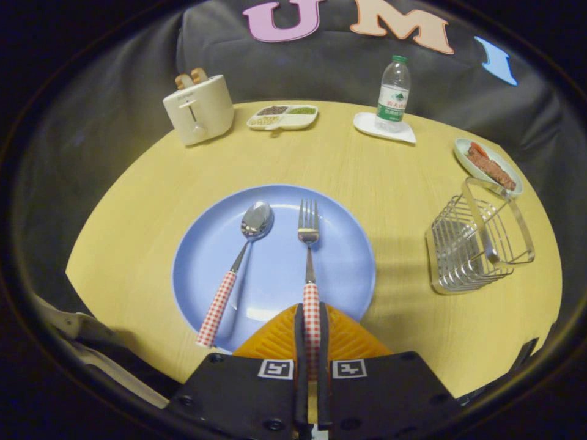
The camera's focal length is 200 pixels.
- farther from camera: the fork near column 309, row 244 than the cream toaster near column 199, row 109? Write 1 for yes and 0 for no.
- 0
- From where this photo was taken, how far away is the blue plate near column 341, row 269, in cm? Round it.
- around 21 cm
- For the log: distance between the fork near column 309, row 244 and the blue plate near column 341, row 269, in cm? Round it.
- around 5 cm
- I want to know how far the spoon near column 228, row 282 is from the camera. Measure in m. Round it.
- around 0.19 m
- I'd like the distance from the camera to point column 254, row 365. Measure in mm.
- around 61 mm
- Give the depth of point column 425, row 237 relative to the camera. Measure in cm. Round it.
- around 23 cm
